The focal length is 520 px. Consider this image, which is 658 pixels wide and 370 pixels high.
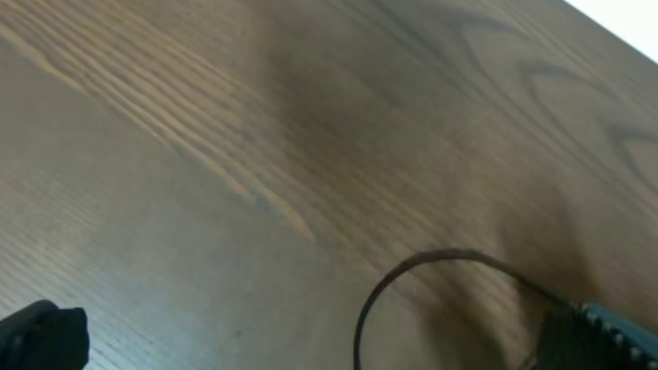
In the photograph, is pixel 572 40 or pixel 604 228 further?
pixel 572 40

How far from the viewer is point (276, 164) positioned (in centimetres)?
43.4

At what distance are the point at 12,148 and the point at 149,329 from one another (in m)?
0.174

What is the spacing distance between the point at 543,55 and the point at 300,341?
359 mm

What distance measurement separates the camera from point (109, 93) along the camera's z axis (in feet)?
1.358

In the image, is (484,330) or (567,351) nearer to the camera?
(567,351)

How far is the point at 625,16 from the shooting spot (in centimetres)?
51.8

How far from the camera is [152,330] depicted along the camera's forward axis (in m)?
0.390

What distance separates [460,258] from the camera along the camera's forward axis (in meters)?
0.455

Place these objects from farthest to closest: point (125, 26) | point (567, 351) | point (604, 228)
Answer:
1. point (604, 228)
2. point (125, 26)
3. point (567, 351)

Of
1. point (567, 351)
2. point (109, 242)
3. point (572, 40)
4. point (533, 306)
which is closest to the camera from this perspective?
point (567, 351)

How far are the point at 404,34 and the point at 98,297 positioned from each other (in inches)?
13.55

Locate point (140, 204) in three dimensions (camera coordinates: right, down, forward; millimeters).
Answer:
(-148, 15, 404)

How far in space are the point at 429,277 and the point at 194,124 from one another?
234 mm

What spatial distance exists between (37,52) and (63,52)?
19mm

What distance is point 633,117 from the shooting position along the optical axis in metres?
0.525

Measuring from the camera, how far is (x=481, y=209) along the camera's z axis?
468 millimetres

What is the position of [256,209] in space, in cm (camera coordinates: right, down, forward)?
(-5.9, 1.9, 42.4)

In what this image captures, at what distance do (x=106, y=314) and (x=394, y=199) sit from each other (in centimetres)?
24.5

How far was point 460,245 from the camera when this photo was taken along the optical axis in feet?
1.501

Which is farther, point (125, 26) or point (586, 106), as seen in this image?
point (586, 106)

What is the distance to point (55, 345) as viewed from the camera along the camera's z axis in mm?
97

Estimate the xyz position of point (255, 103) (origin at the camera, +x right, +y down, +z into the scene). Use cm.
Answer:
(-6.3, -7.0, 44.0)
